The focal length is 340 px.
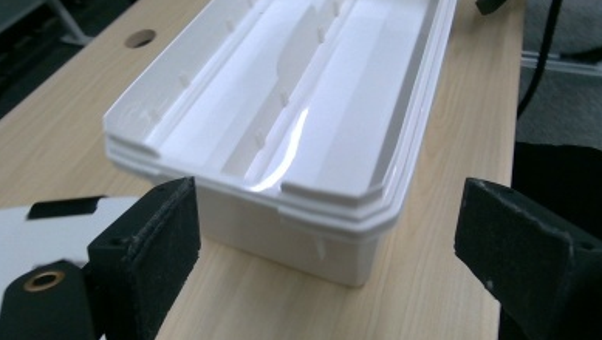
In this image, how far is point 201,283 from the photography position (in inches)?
10.94

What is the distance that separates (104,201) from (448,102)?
36.1cm

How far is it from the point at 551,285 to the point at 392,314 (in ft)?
0.657

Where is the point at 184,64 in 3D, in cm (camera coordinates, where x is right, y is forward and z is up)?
(-8.4, 24.2, 7.6)

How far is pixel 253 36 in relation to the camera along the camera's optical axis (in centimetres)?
29.0

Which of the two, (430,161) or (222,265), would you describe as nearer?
(222,265)

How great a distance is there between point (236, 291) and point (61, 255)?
153mm

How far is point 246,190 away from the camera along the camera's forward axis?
180 mm

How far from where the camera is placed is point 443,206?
0.956ft

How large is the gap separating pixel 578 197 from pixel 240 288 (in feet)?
1.286

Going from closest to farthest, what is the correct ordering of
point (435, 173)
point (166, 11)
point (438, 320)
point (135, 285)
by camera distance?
1. point (135, 285)
2. point (438, 320)
3. point (435, 173)
4. point (166, 11)

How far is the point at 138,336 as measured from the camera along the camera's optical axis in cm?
6.6

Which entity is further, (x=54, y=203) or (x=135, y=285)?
(x=54, y=203)

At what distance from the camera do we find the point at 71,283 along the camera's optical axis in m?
0.060

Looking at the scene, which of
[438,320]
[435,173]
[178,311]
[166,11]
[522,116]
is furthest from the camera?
[522,116]

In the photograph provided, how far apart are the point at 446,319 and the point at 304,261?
0.361 ft

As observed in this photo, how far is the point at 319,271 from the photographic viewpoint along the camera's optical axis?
0.256 m

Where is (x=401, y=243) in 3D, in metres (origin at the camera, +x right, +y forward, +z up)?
(0.083, 0.277, -0.061)

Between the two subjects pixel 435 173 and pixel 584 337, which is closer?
pixel 584 337

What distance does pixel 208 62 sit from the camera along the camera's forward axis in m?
0.263

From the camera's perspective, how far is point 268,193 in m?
0.176

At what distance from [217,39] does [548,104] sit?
4.052 ft

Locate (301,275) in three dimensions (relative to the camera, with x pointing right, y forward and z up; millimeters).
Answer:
(0, 271, -86)
